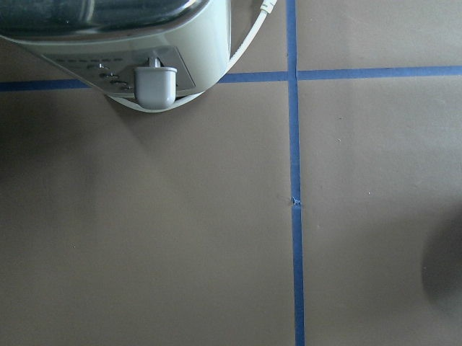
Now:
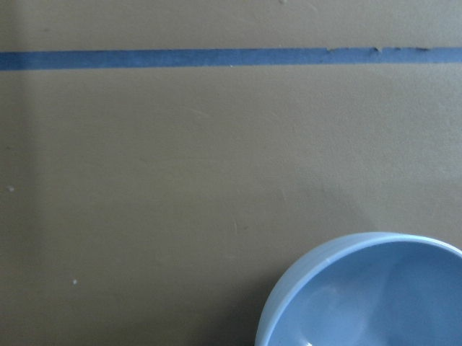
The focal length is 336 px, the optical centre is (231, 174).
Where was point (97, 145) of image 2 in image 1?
[384, 117]
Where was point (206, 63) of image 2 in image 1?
[444, 74]
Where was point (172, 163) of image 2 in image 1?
[424, 128]
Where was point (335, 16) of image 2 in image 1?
out of view
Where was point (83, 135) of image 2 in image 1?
[378, 111]
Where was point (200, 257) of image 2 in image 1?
[438, 182]
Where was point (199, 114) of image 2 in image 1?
[440, 101]
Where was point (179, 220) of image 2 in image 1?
[427, 160]
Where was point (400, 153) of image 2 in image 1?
out of view
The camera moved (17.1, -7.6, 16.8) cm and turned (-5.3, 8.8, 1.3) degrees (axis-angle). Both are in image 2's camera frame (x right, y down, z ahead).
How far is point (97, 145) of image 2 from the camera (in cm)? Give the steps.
In image 1: (384, 117)
Lens distortion: small
Without the rotation = (384, 117) rotated by (5.3, -8.8, -1.3) degrees = (326, 86)
Shift in x = 326 - 97 = 229 px
Pixels from centre = 326 - 231 = 95 px
Depth = (focal length · move right - pixels from centre · move ahead) / shift = (336 · 17.1 - 95 · 16.8) / 229 = (5745.6 - 1596) / 229 = 4149.6 / 229 = 18.1 cm
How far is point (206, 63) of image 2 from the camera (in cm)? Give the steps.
In image 1: (444, 74)
Lens distortion: small
Without the rotation = (444, 74) rotated by (5.3, -8.8, -1.3) degrees = (380, 45)
Shift in x = 380 - 206 = 174 px
Pixels from centre = 380 - 231 = 149 px
Depth = (focal length · move right - pixels from centre · move ahead) / shift = (336 · 17.1 - 149 · 16.8) / 174 = (5745.6 - 2503.2) / 174 = 3242.4 / 174 = 18.6 cm
